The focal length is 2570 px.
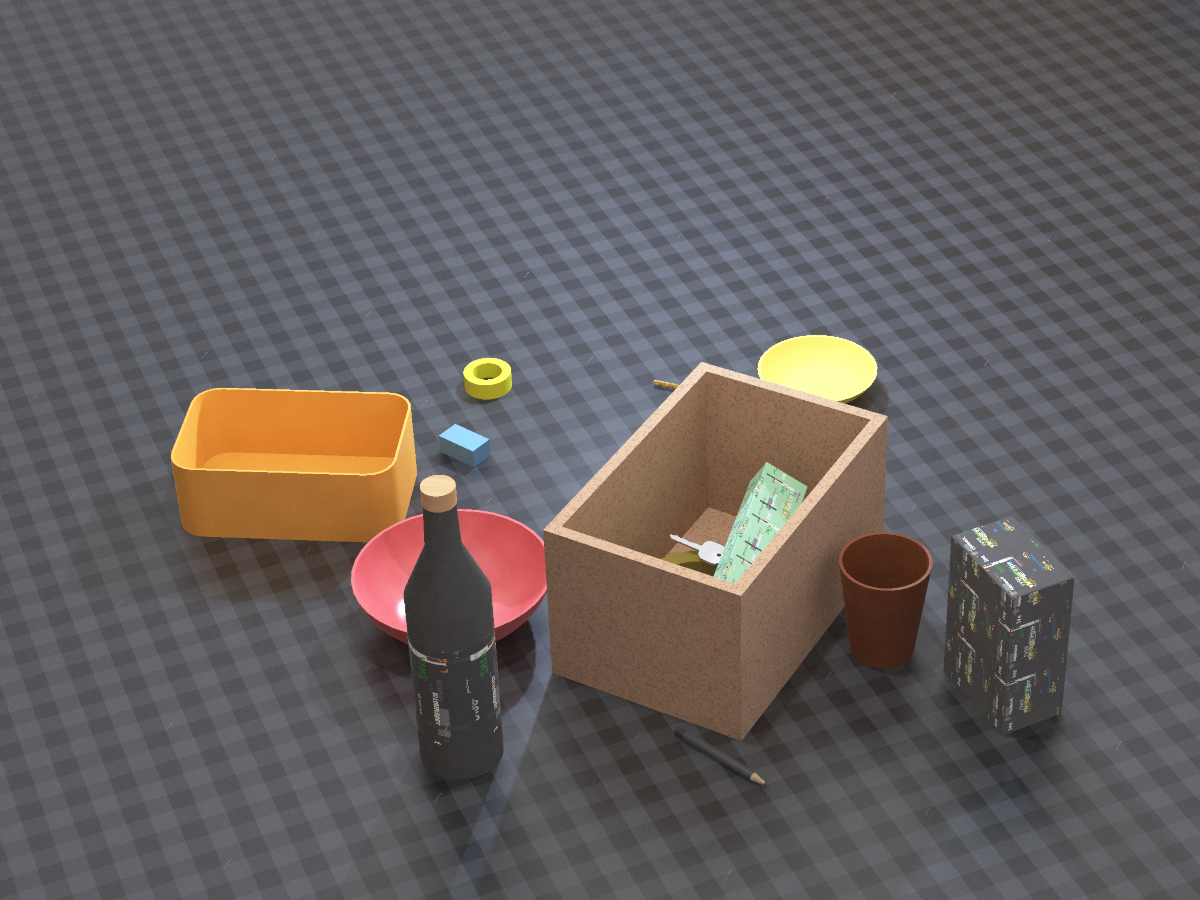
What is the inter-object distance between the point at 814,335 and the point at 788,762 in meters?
0.644

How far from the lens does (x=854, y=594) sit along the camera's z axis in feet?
7.688

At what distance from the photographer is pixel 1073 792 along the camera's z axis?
225.1 cm

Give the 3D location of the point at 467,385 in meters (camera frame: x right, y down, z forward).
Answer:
(-0.143, -0.070, 2.770)

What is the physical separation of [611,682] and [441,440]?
42.4 centimetres

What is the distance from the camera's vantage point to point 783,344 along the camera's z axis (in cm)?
278.2

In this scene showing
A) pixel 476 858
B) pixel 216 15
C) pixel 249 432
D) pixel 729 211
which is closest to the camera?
pixel 476 858

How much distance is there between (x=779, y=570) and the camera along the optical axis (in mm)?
2284

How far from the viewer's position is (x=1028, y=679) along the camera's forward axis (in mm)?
2286

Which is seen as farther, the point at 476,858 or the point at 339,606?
the point at 339,606

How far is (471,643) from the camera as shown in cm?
220.5

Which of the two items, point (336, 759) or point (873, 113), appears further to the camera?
point (873, 113)

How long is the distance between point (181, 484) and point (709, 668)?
0.603 meters

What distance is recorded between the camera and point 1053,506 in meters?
2.580

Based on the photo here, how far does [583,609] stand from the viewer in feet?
7.654

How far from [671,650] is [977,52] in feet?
4.412

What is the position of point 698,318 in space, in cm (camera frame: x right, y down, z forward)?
(11.1, -14.8, 287.9)
